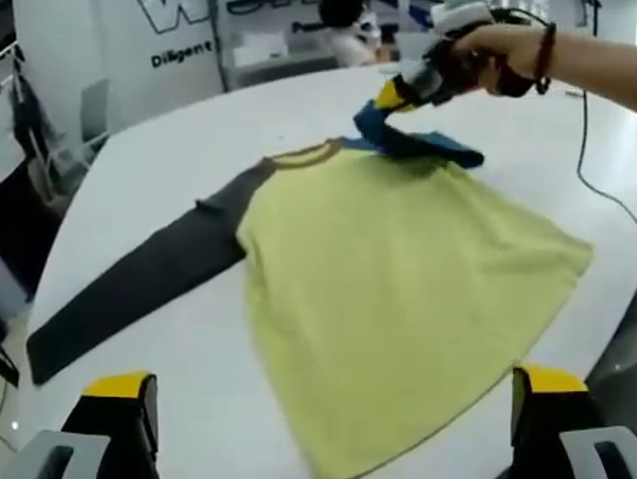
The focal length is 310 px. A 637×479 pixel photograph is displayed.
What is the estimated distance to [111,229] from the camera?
0.40 meters

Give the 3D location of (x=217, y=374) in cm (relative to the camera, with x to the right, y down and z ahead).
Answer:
(-8.2, 10.8, 22.0)

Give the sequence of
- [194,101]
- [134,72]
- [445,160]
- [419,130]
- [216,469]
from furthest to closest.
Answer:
[194,101], [134,72], [419,130], [445,160], [216,469]

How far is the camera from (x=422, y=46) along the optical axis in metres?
1.25

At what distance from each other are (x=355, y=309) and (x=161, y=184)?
417 mm

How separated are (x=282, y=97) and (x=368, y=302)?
2.462 ft

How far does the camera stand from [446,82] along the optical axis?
0.913ft

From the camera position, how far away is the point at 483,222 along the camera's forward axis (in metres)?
0.32

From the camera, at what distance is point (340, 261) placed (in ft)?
0.98

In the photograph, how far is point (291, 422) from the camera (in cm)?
18.7

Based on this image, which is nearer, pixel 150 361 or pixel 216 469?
pixel 216 469

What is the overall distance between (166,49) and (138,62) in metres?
0.25

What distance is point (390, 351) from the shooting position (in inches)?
8.65

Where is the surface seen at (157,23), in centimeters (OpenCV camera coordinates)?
(-132.7, -172.3, 174.9)

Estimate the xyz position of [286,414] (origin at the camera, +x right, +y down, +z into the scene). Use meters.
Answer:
(-0.024, 0.125, 0.191)

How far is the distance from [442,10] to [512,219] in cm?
25.9

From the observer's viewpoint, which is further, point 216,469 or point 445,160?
point 445,160

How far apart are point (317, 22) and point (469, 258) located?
2906 millimetres

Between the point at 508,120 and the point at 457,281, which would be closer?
the point at 457,281

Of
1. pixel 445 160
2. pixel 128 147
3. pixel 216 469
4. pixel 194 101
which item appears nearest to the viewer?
pixel 216 469

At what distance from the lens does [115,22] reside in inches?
60.60

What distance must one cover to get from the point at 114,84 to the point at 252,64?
1.21m

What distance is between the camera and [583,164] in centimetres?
40.8
